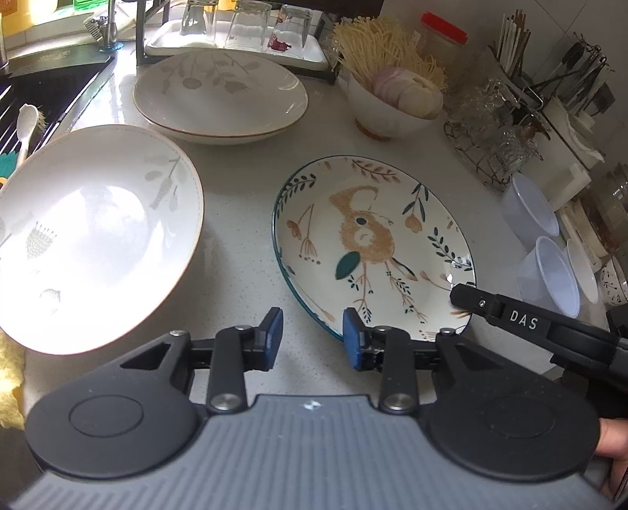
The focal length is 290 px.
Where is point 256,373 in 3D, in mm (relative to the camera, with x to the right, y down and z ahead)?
(-37, 81, 173)

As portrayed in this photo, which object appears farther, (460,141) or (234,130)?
(460,141)

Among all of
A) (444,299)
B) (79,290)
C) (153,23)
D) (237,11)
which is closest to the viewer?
(79,290)

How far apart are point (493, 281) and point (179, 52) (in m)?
0.499

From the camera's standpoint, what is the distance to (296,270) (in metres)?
0.212

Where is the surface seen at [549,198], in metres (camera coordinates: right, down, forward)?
(0.504, -0.104, 0.476)

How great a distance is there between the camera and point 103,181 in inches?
7.59

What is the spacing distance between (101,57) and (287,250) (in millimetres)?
440

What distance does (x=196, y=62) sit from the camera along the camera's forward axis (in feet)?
0.955

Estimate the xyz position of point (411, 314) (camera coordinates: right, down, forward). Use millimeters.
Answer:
(78, 55, 224)

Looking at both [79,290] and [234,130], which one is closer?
[79,290]

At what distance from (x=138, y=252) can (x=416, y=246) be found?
0.768 feet

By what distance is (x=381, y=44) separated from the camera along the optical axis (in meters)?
0.282

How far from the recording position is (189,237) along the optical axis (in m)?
0.171

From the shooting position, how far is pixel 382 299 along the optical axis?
222 mm

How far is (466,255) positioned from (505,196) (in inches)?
8.34

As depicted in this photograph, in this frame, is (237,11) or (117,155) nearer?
(117,155)

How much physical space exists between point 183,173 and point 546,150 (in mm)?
630

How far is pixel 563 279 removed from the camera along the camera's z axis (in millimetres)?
311

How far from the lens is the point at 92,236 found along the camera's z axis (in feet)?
0.562

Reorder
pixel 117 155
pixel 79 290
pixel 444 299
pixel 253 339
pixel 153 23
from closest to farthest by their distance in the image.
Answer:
pixel 253 339
pixel 79 290
pixel 117 155
pixel 444 299
pixel 153 23

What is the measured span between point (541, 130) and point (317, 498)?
0.478 meters

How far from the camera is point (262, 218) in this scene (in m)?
0.236
